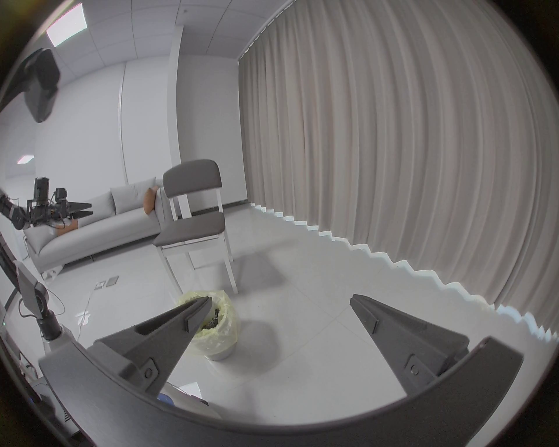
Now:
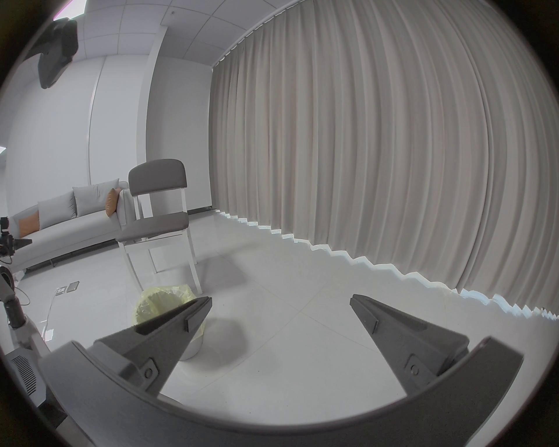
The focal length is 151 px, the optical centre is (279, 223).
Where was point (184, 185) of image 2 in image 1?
[219, 185]
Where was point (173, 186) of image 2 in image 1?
[209, 186]
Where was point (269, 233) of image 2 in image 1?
[305, 229]
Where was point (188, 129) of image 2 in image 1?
[220, 125]
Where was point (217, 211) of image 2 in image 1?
[252, 205]
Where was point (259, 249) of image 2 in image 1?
[295, 247]
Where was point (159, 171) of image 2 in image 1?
[193, 172]
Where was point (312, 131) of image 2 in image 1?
[350, 122]
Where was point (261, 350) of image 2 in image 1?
[293, 357]
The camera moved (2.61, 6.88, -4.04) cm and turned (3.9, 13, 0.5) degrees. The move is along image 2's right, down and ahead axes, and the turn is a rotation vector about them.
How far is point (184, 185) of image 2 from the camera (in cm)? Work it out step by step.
In image 1: (219, 185)
Lens distortion: too large to triangulate
Depth by eye ≈ 90.2 cm
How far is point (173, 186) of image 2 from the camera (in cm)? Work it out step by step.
In image 1: (209, 186)
Lens distortion: too large to triangulate
Depth by eye ≈ 85.4 cm
